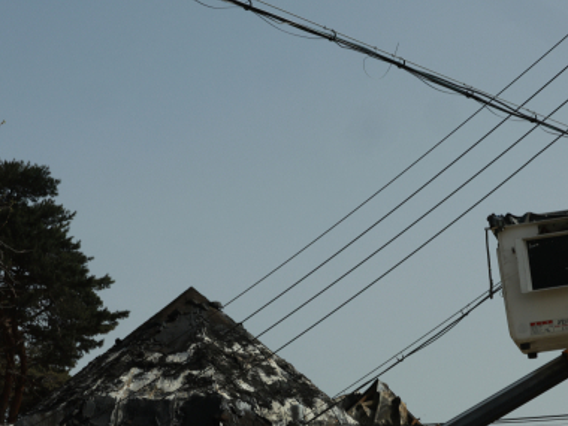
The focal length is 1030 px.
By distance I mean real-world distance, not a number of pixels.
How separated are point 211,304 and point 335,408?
293 centimetres

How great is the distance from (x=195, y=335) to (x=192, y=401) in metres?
1.93

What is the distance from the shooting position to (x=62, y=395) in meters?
17.6

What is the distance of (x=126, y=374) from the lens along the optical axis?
17096 mm

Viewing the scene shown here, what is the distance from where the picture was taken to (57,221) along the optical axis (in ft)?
123

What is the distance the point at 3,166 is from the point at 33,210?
7.53 ft

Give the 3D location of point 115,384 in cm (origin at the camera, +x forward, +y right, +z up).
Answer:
(1680, -273, -279)

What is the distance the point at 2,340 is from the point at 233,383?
2136 cm

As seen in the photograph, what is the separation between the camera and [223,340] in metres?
17.9

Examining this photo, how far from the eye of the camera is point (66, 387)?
17.8 meters

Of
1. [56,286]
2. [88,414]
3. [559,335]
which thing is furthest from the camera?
[56,286]

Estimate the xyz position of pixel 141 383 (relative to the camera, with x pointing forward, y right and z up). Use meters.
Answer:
(16.74, -2.31, -2.76)

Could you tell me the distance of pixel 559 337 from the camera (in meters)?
9.35

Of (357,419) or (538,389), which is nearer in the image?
(538,389)

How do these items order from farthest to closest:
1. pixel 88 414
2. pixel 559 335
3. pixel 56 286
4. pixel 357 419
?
1. pixel 56 286
2. pixel 357 419
3. pixel 88 414
4. pixel 559 335

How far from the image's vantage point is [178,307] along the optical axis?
18.4m

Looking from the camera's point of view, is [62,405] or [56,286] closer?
[62,405]

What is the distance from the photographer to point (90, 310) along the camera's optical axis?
122ft

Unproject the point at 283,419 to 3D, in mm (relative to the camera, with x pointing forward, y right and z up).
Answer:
(16539, -12, -3317)

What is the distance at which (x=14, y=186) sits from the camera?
3754 cm

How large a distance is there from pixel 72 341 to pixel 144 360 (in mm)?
19875

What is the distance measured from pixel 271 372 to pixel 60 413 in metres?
3.57

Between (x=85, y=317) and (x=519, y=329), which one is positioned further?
(x=85, y=317)
